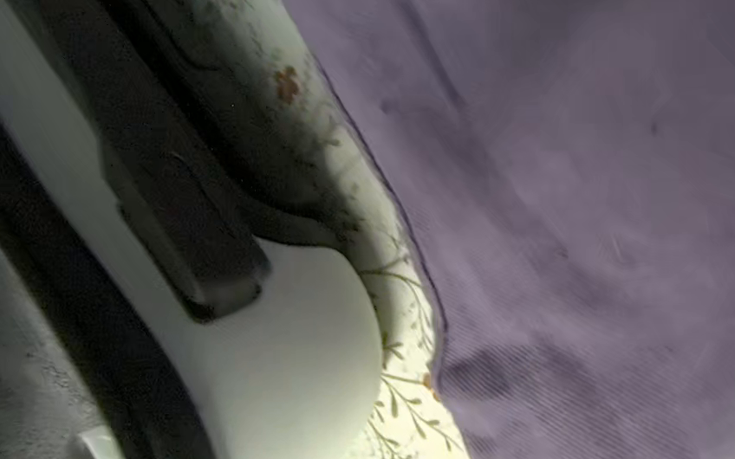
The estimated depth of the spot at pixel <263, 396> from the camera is 0.177 metres.
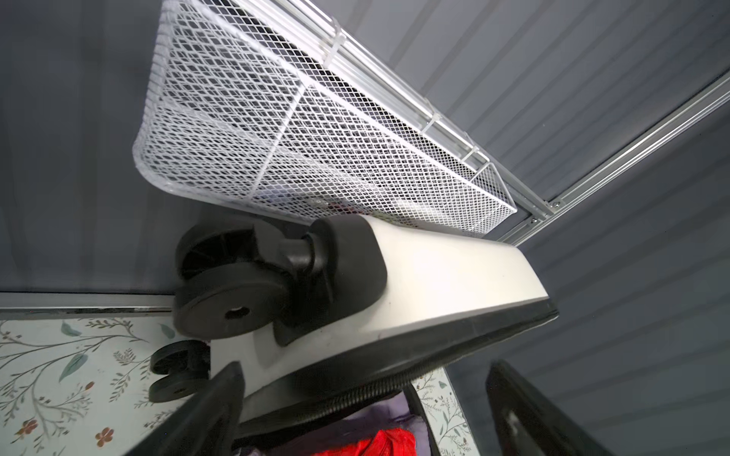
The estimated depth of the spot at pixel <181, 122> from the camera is 0.150 metres.
